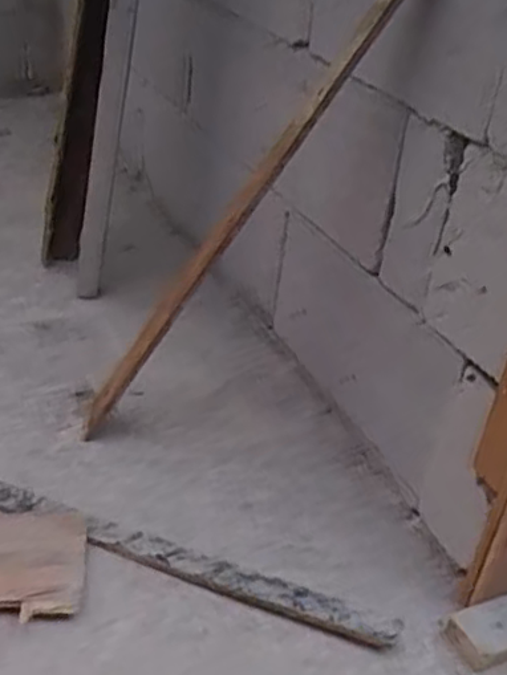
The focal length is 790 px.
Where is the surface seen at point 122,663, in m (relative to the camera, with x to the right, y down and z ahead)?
(-0.118, 0.293, 0.732)

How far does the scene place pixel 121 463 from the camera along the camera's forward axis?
94.3 centimetres

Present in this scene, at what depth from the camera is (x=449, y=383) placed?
81.7 cm

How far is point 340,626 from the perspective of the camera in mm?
770

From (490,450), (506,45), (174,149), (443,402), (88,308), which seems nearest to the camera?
(506,45)

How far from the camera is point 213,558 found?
0.819 meters

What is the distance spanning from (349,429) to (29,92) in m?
1.524

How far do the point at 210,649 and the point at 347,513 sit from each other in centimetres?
24.2

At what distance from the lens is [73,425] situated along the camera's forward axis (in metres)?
0.992

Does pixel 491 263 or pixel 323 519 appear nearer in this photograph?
pixel 491 263

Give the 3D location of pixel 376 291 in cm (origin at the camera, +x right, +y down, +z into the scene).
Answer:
(14.3, -5.4, 91.4)

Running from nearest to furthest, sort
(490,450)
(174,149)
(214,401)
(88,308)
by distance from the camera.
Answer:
(490,450) < (214,401) < (88,308) < (174,149)

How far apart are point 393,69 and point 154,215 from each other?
757 mm

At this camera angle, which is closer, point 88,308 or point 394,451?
point 394,451

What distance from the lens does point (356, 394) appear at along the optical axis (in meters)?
0.980

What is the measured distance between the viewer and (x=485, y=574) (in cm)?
77.2

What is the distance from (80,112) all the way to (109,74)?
0.237ft

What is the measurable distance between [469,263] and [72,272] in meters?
0.723

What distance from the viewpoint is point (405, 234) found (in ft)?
2.744

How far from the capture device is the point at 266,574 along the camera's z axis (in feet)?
2.682

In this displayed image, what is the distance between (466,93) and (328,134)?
24.1 cm

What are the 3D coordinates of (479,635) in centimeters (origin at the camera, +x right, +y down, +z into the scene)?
(21.5, 28.2, 76.5)

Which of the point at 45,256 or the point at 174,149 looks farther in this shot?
the point at 174,149
